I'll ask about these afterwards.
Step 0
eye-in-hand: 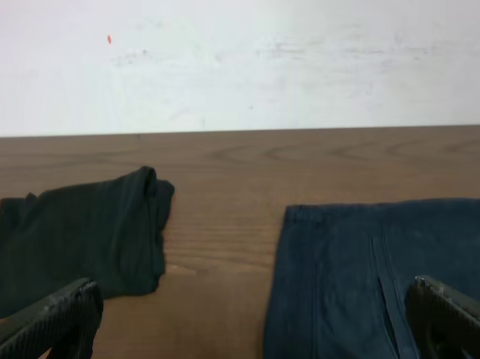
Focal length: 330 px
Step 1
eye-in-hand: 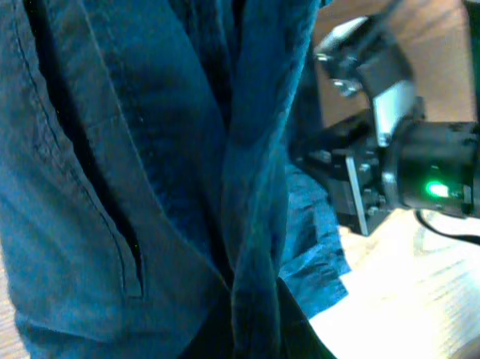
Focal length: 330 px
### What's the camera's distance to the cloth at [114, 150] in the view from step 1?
22.1 cm

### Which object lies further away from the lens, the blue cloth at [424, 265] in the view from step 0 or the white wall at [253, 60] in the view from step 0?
the white wall

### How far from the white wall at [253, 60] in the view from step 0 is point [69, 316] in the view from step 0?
51.6 cm

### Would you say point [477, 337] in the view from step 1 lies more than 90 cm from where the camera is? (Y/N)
N

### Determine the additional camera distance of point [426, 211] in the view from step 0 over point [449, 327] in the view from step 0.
29.7 cm

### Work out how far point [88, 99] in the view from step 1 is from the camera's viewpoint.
22.2 cm

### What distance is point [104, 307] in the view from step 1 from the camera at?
23.7 cm

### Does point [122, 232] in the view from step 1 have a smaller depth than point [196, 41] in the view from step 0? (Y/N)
Y

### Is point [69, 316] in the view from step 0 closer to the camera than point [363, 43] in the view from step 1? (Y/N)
Y

